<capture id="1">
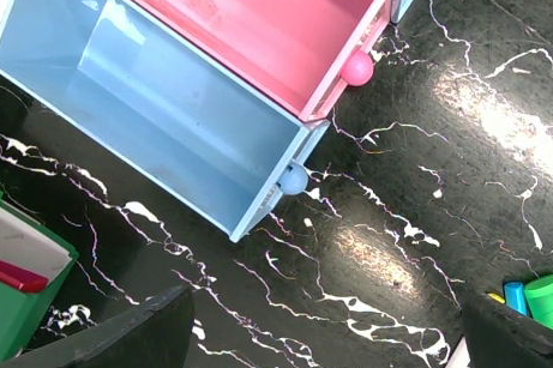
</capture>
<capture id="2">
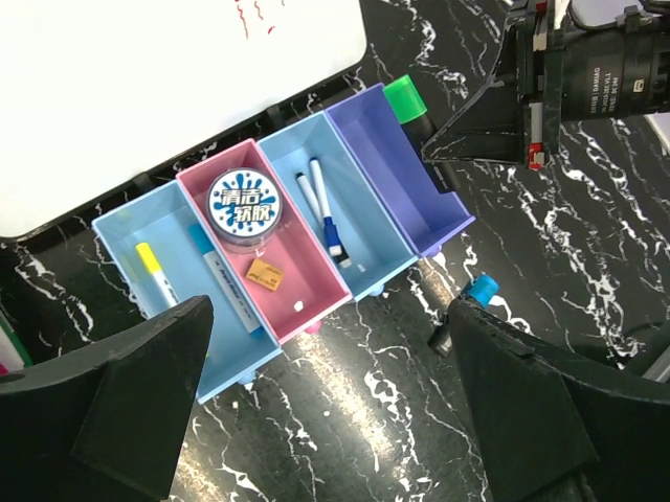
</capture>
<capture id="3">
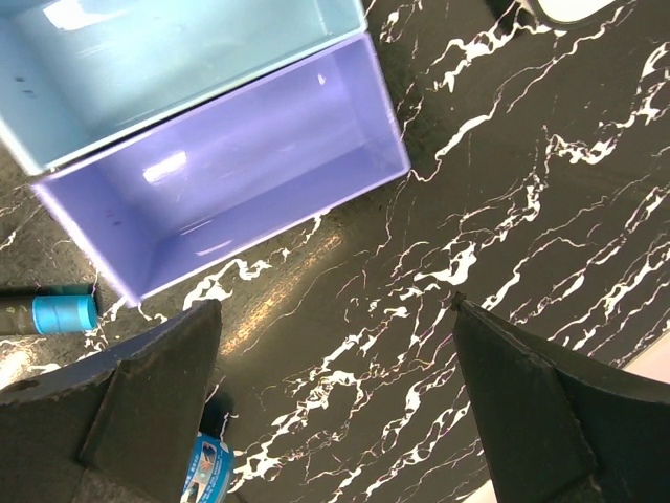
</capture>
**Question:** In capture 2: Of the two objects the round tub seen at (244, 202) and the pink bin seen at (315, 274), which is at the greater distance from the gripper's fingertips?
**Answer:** pink bin

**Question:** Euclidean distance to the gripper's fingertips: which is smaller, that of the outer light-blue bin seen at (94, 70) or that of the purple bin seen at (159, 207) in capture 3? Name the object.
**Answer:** purple bin

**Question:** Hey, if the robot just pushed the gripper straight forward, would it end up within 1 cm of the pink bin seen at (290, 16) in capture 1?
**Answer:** nope

